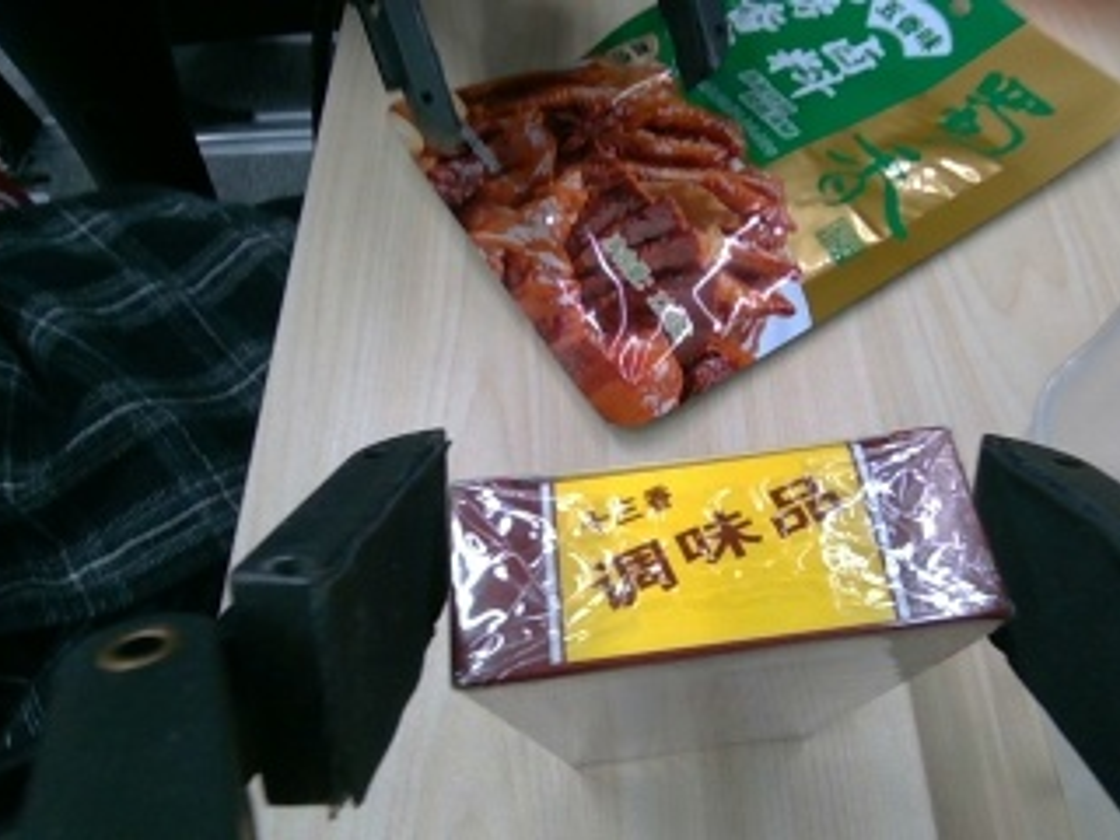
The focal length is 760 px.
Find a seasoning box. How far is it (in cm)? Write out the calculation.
Position in the image: (701, 603)
Edge pixels: (454, 630), (993, 569)
Size in pixels = sqrt((993 - 454)**2 + (630 - 569)**2) = 542 px
Real size ~ 5.0 cm
Depth = focal length * real size / size in pixels = 760 * 5.0 / 542 = 7.0 cm
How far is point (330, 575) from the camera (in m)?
0.062
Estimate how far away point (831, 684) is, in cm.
9.3
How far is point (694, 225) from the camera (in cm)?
24.9
